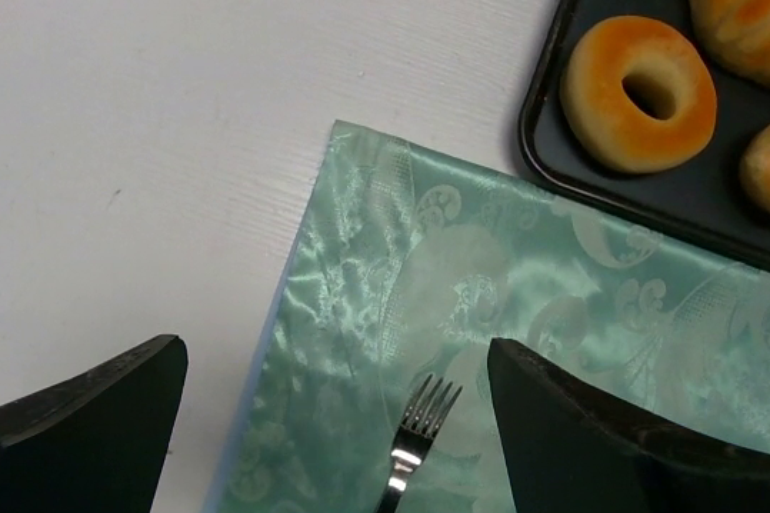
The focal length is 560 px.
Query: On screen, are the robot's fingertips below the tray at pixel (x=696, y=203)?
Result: Yes.
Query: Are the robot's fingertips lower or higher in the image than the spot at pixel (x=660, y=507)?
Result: In the image, the robot's fingertips appear higher than the spot at pixel (x=660, y=507).
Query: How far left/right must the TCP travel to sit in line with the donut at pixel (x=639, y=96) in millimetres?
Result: Looks like 178mm to the right.
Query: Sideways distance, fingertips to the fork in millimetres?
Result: Just about 53mm to the right.
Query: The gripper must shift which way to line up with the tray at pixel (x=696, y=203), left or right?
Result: Right for the tray.
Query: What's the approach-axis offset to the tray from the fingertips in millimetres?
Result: The tray: 190mm.
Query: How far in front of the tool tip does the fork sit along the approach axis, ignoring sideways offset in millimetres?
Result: 86mm from the fingertips.
